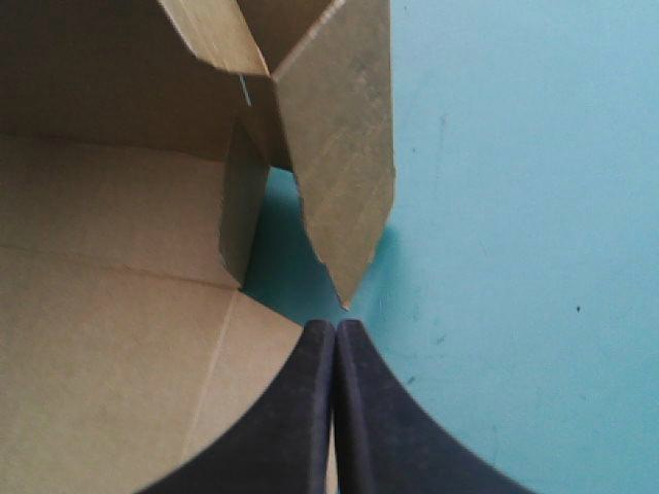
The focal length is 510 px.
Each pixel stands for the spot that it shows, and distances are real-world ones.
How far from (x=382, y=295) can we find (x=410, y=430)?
0.295 metres

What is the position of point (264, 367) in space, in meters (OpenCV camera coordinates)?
(-0.044, 0.099, 0.350)

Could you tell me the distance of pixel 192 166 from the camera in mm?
428

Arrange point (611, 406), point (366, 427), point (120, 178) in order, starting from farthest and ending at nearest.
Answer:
1. point (120, 178)
2. point (611, 406)
3. point (366, 427)

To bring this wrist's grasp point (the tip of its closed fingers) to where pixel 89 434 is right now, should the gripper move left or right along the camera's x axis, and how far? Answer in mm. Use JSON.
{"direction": "left", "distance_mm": 161}

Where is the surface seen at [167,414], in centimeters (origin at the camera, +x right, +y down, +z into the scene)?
(-10.8, 12.8, 34.2)

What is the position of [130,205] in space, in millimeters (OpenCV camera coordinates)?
(-163, -15, 420)

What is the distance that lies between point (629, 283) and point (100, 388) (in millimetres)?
372

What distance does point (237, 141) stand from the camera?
326 millimetres

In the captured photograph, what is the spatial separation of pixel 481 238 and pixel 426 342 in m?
0.091

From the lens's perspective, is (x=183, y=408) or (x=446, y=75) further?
(x=446, y=75)

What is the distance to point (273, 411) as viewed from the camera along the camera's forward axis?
8.0 centimetres

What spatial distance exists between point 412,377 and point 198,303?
6.39 inches

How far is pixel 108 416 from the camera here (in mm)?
346

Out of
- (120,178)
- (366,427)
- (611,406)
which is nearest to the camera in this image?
(366,427)

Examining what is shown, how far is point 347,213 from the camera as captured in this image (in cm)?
30.6

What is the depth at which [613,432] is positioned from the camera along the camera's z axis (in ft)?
1.018

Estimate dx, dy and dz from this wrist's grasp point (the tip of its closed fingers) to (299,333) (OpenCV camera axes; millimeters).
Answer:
(-22, 46, 236)

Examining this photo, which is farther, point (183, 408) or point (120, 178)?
point (120, 178)

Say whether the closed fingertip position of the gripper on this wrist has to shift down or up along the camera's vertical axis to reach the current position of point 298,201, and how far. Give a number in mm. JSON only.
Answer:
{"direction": "up", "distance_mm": 50}

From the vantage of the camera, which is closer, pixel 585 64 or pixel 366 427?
pixel 366 427

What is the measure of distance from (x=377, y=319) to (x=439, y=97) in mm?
210

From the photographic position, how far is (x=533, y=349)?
0.339 metres

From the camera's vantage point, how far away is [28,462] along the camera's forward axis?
0.337 metres

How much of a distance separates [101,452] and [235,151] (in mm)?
215

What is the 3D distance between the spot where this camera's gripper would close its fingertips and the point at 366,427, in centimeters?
4.7

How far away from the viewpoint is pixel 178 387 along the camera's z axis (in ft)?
1.147
